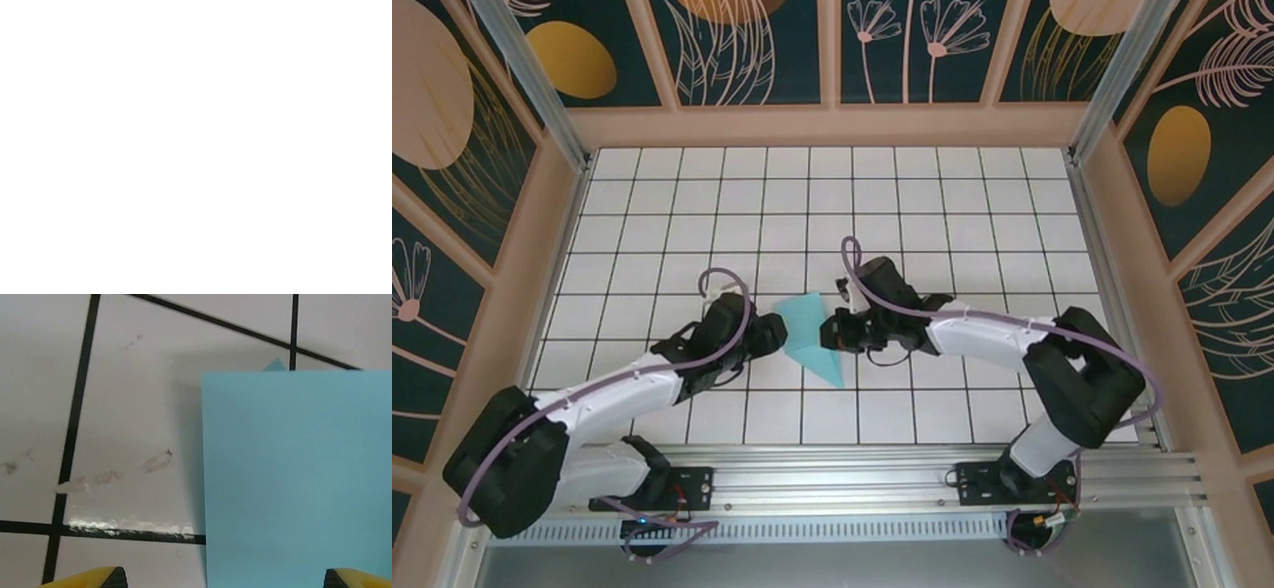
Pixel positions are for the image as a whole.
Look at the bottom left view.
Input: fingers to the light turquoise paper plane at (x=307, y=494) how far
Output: The gap is 2.9 in.
